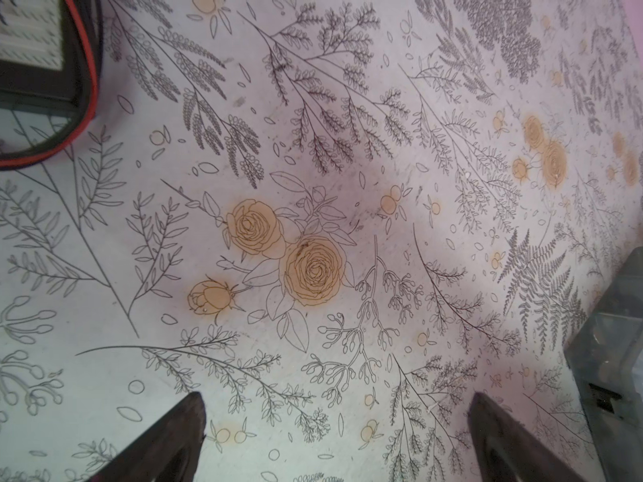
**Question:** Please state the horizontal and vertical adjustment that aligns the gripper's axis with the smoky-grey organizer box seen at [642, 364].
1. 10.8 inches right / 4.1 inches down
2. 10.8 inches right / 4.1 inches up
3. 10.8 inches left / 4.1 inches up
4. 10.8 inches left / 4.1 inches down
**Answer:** 1. 10.8 inches right / 4.1 inches down

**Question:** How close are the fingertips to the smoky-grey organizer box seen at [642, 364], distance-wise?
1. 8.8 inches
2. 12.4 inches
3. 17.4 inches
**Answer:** 2. 12.4 inches

